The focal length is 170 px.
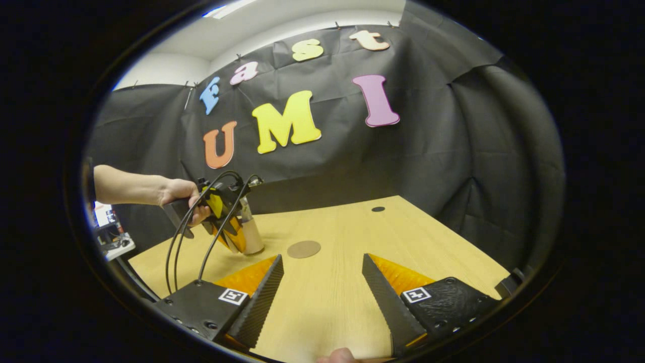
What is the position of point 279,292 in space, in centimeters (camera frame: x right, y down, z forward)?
(-8.7, 23.0, 23.7)

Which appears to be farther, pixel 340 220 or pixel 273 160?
pixel 273 160

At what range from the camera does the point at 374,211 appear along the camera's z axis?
600 millimetres

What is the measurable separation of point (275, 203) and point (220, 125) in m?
0.748

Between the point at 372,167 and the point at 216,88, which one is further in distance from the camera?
the point at 216,88

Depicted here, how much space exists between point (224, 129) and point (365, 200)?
101.0cm

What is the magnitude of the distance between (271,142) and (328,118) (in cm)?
33.5

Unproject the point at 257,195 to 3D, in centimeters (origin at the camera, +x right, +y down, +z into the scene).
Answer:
(-37.1, 5.8, 83.4)

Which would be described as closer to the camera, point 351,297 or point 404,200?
point 351,297

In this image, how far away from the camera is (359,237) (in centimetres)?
42.1

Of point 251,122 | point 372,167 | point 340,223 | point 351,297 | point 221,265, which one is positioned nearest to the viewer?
point 351,297

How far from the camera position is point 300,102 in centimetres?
74.4

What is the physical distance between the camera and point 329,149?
73.2 cm

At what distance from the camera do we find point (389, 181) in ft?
2.347

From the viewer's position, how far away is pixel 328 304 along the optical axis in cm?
19.5

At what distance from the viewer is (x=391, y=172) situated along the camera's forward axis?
2.292 ft

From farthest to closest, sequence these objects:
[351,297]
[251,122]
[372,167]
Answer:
[251,122] > [372,167] > [351,297]

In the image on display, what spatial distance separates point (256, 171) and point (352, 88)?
70.6cm

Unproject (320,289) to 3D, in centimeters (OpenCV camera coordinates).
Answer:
(-0.8, 21.3, 24.0)

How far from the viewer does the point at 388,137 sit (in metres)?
0.657

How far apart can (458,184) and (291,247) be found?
760mm

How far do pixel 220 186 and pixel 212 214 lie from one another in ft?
0.238

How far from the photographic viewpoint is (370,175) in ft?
2.383
